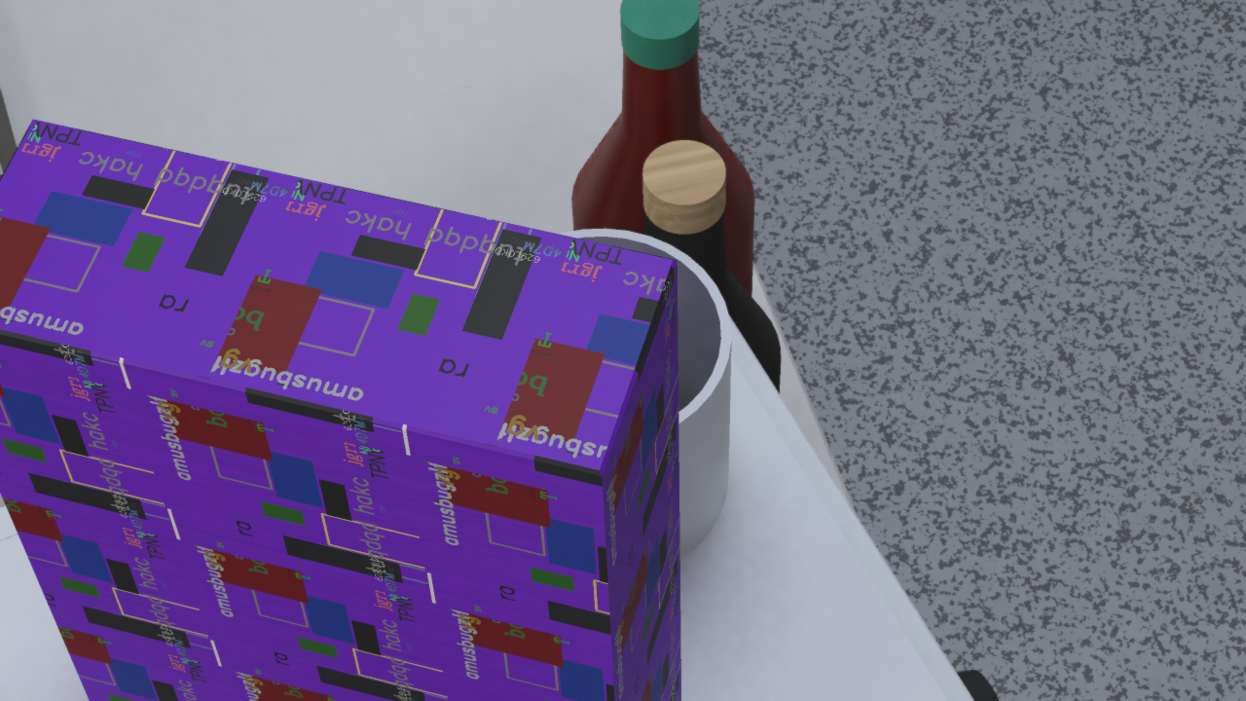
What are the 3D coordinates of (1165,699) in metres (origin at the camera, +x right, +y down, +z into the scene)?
(0.400, 0.257, 1.868)

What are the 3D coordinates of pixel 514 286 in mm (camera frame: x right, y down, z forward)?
(-24, -14, 569)

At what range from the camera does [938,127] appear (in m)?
2.185

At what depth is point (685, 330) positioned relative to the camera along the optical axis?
2.557 ft

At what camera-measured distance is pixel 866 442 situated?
2002 mm

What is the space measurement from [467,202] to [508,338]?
734 mm

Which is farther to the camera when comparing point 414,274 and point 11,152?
point 11,152

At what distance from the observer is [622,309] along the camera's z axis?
56.5cm

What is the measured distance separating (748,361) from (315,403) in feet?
1.015

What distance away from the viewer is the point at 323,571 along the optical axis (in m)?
0.614

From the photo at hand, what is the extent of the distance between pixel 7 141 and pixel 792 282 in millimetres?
916

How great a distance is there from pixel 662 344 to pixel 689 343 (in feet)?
0.670

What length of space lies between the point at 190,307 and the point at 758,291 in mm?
704

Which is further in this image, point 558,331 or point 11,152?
point 11,152

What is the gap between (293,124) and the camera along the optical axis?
4.335 ft

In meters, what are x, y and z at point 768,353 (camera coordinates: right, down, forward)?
(0.057, 0.001, 0.992)

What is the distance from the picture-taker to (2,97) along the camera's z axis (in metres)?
1.320

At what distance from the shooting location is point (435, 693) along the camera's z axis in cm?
65.3

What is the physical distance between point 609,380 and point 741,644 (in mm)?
231

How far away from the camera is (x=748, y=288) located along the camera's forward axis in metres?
1.080
